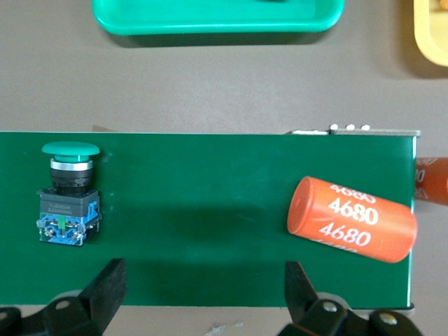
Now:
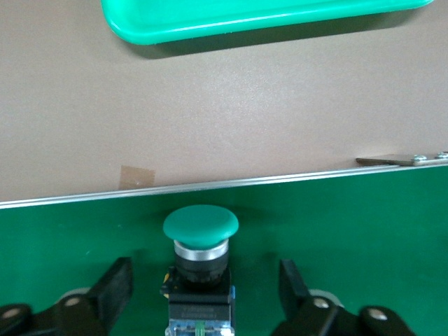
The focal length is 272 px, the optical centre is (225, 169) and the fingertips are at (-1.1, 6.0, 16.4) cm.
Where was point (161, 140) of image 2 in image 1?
[125, 108]
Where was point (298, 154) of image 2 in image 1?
[225, 128]
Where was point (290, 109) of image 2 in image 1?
[225, 95]
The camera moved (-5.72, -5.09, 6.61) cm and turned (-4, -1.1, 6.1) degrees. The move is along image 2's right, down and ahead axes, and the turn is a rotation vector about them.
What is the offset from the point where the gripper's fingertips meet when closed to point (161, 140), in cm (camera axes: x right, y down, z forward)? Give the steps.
Match in image 1: (125, 108)
Lens distortion: small
Corrected for the turn = (125, 108) rotated by (4, 1.1, -6.1) degrees = (122, 99)
Parallax in y = 99 - 140 = -41 px
Pixels from centre = 99 - 169 = -70 px
Depth = (focal length · move down - pixels from centre · move ahead) / parallax = (272 · (-5.09) - (-70) · 6.61) / (-41) = (-1384.48 - (-462.7)) / (-41) = -921.78 / (-41) = 22.5 cm
Right of the camera = (x - centre x) · depth / focal length = (161 - 225) · 22.5 / 272 = -5.3 cm
Down from the camera = (y - centre y) · depth / focal length = (140 - 169) · 22.5 / 272 = -2.4 cm
From the fingertips = (right, down, depth) - fingertips = (-5.3, -2.4, 22.5) - (-1.1, 6.0, 16.4) = (-4.2, -8.4, 6.1) cm
If I closed now, would that point be between the fingertips? no
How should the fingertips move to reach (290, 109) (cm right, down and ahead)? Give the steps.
Match in image 1: (225, 95)
Lens distortion: small
Corrected for the turn = (225, 95) rotated by (4, 1.1, -6.1) degrees = (221, 74)
Parallax in x = 221 - 290 = -69 px
Pixels from centre = 221 - 225 = -4 px
Depth = (focal length · move right - pixels from centre · move ahead) / parallax = (272 · (-5.72) - (-4) · 6.61) / (-69) = (-1555.84 - (-26.44)) / (-69) = -1529.4 / (-69) = 22.2 cm
Right of the camera = (x - centre x) · depth / focal length = (290 - 225) · 22.2 / 272 = 5.3 cm
Down from the camera = (y - centre y) · depth / focal length = (109 - 169) · 22.2 / 272 = -4.9 cm
From the fingertips = (right, down, depth) - fingertips = (5.3, -4.9, 22.2) - (-1.1, 6.0, 16.4) = (6.4, -10.9, 5.8) cm
If I closed now, would that point be between the fingertips? no
